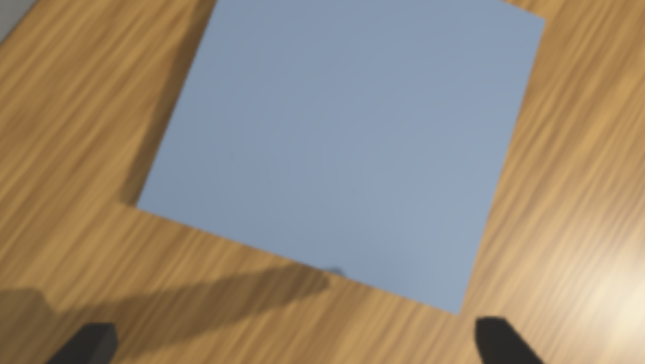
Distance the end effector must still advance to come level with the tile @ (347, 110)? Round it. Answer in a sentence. The approach depth from the fingertips to the tile @ (347, 110) is about 5 cm.
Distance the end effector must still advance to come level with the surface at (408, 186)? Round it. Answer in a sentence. The approach depth from the fingertips to the surface at (408, 186) is about 4 cm.
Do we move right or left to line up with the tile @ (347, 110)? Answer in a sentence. To grasp the tile @ (347, 110), the jaws have to slide right.
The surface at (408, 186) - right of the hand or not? yes
